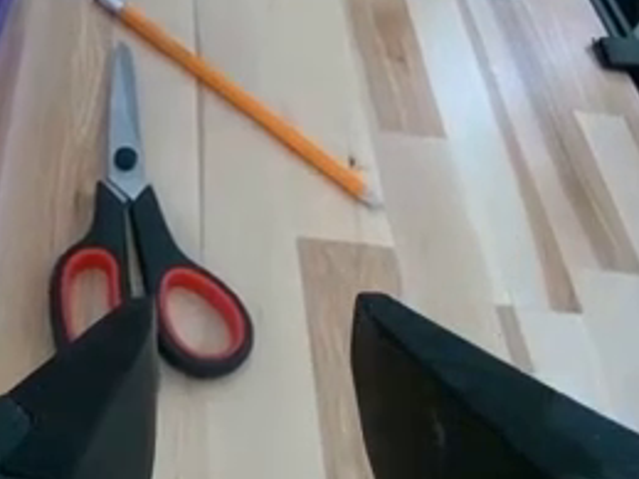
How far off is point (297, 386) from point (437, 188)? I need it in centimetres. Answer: Somewhere around 14.0 centimetres.
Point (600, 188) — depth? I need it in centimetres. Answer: Depth: 44.8 centimetres.
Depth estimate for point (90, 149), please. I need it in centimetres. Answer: Point (90, 149) sits about 35.0 centimetres away.
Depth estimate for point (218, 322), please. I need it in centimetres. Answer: 31.8 centimetres from the camera.
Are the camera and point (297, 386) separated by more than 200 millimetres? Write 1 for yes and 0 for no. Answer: 1
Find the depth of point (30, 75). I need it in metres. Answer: Maybe 0.363 metres.
